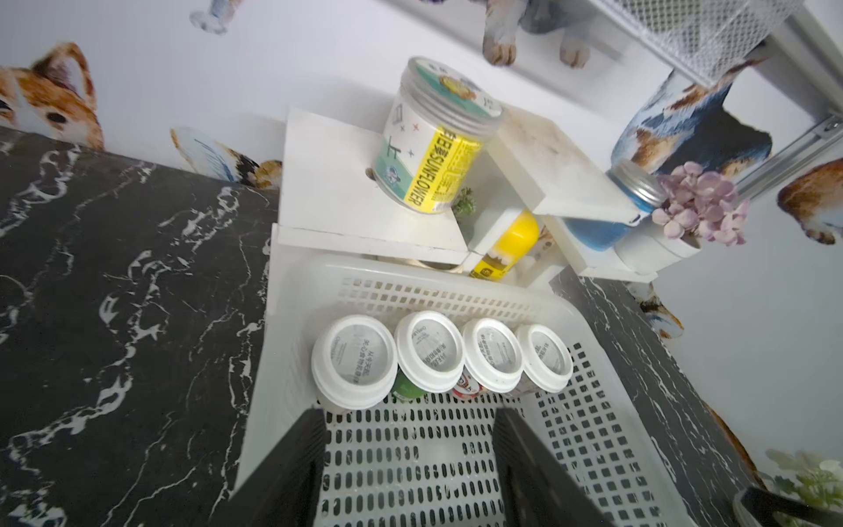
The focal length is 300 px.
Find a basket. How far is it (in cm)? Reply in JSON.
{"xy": [411, 471], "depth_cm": 27.3}
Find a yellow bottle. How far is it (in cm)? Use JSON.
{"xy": [519, 238], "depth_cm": 37.8}
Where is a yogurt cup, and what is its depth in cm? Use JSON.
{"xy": [355, 357], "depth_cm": 23.9}
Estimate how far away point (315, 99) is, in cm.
36.5
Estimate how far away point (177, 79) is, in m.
0.33
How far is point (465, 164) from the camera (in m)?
0.23
